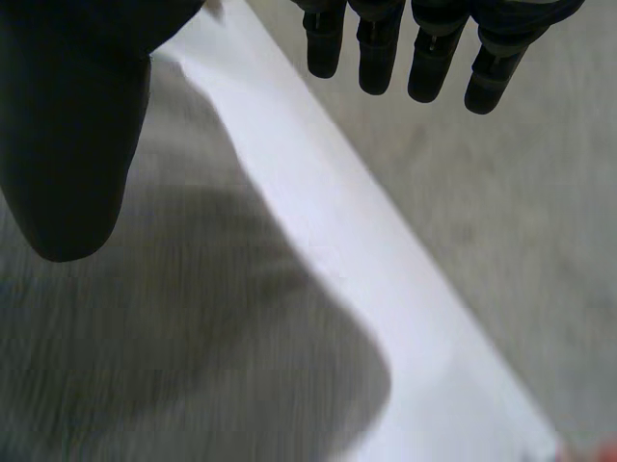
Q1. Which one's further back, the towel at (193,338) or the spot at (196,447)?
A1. towel at (193,338)

